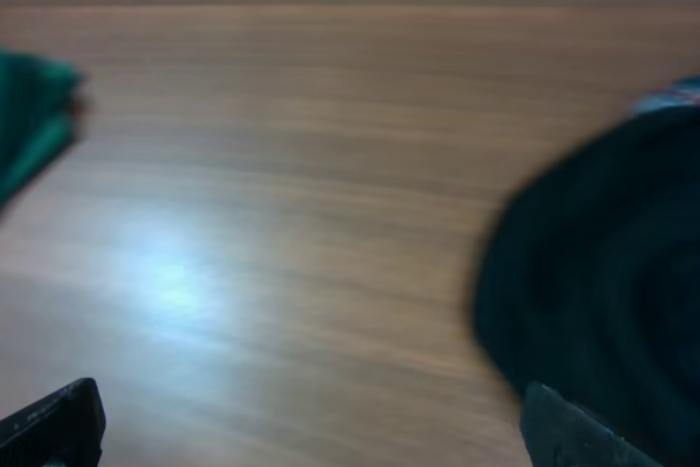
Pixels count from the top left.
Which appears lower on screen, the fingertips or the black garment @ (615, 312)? the fingertips
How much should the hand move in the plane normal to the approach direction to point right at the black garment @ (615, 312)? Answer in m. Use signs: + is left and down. (-0.170, 0.071)
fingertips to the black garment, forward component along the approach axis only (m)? 0.142
